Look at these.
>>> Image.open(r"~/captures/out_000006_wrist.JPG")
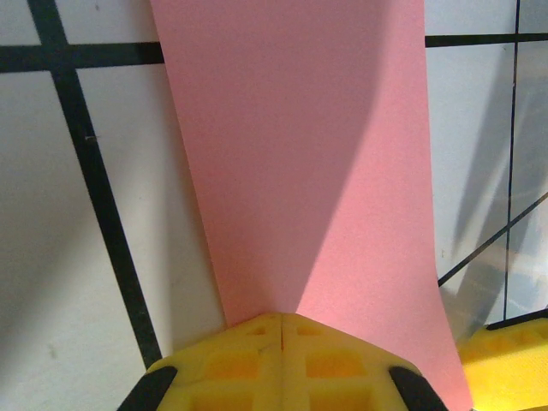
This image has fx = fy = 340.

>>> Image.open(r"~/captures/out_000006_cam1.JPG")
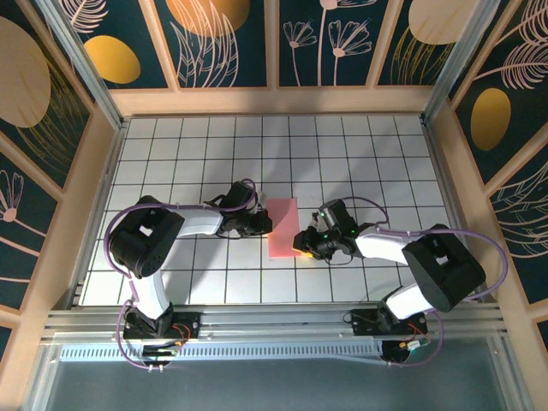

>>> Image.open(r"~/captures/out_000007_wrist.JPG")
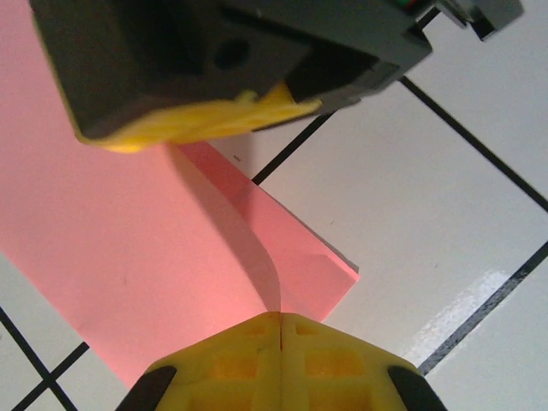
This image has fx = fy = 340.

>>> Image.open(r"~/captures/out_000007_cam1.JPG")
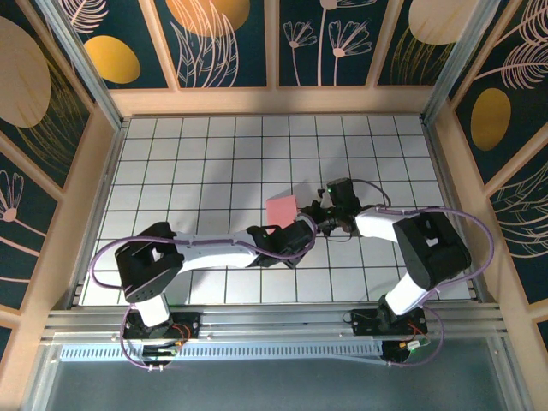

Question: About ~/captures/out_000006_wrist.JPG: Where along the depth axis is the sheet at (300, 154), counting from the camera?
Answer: About 9.2 cm

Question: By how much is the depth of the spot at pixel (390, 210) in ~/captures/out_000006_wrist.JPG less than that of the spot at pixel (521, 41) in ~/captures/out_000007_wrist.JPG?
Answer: 2.1 cm

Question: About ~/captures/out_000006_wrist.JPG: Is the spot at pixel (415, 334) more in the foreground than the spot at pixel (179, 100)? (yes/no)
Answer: No

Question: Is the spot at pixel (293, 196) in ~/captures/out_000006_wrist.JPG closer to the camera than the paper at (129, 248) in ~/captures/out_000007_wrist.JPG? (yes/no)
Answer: Yes

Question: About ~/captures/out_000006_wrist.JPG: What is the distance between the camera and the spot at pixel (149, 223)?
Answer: About 7.0 cm

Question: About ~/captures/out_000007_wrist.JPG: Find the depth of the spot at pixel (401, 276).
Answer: About 13.5 cm

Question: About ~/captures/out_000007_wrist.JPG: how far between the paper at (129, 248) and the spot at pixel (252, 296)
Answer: About 5.9 cm

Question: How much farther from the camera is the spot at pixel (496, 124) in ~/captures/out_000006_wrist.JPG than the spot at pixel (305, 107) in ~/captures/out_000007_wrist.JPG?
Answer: 7.9 cm

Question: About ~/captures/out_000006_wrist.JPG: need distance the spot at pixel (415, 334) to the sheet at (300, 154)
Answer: About 10.3 cm

